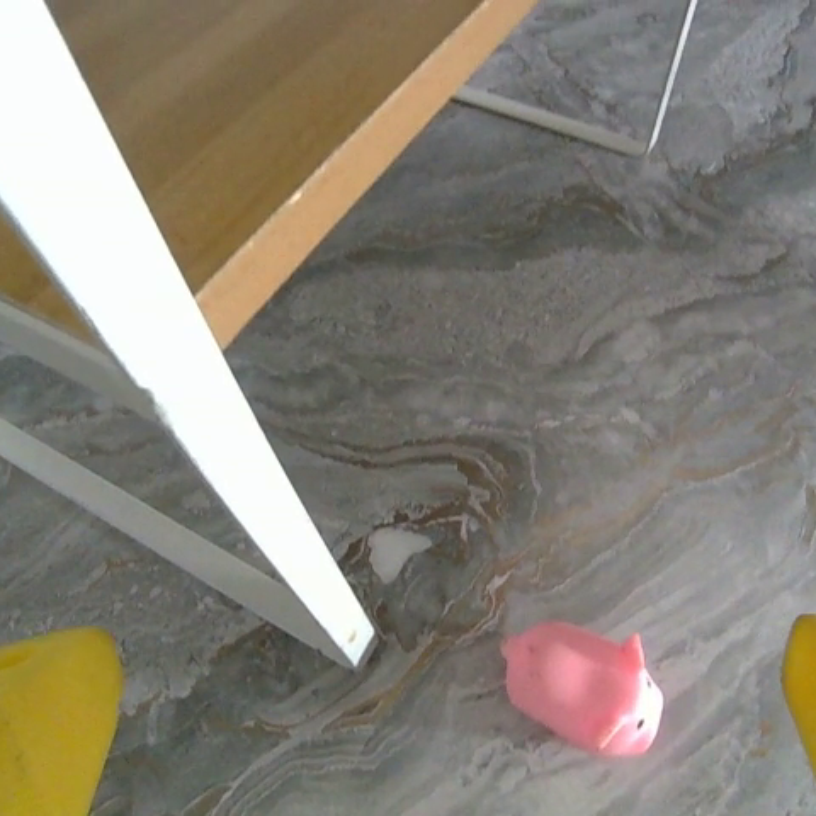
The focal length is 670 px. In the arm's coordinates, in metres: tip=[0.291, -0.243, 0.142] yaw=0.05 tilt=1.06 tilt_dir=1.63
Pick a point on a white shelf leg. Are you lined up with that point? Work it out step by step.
White shelf leg: pixel (174, 357)
Spot straight below the gripper: (453, 772)
Offset right in the picture ≈ -0.031 m
Offset up in the picture ≈ 0.025 m
Picture right, in the arm's axes = (cos(yaw), sin(yaw)) = (cos(0.05), sin(0.05)) = (0.999, 0.050)
Picture up, in the arm's axes = (-sin(yaw), cos(yaw)) = (-0.050, 0.999)
Move = offset right × picture right + offset up × picture up = -0.031 × (0.999, 0.050) + 0.025 × (-0.050, 0.999) = (-0.032, 0.023) m
Target = tip + move = (0.291, -0.243) + (-0.032, 0.023) = (0.259, -0.220) m
Length of the move = √((-0.032)² + 0.023²) = 0.039 m
Lined up (within 0.02 m)? 0.039 ≥ 0.02, so no
